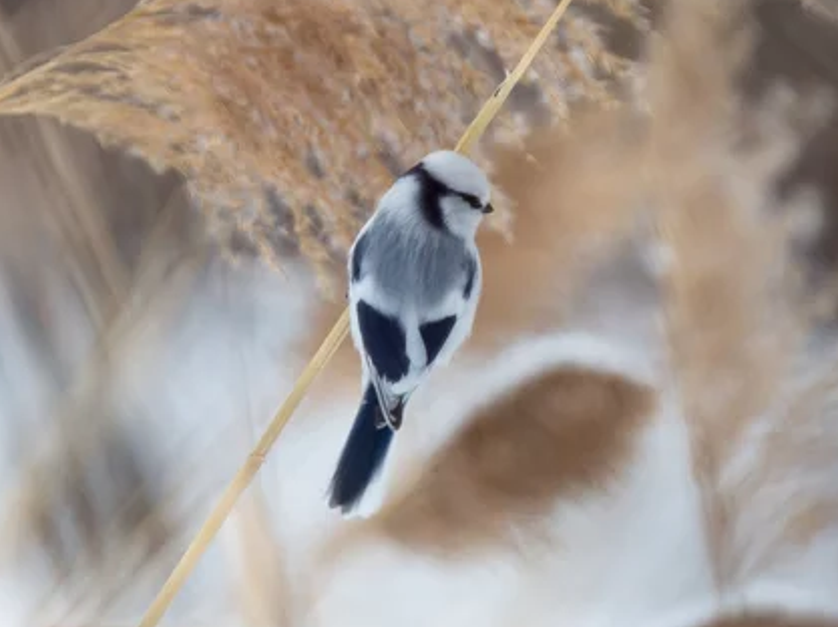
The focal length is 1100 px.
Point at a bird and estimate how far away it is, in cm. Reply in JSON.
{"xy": [408, 300], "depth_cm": 36.5}
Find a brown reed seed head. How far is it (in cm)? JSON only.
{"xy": [374, 53], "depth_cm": 36.7}
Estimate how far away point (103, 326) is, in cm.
41.0
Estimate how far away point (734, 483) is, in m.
0.393
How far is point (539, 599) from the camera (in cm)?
39.9
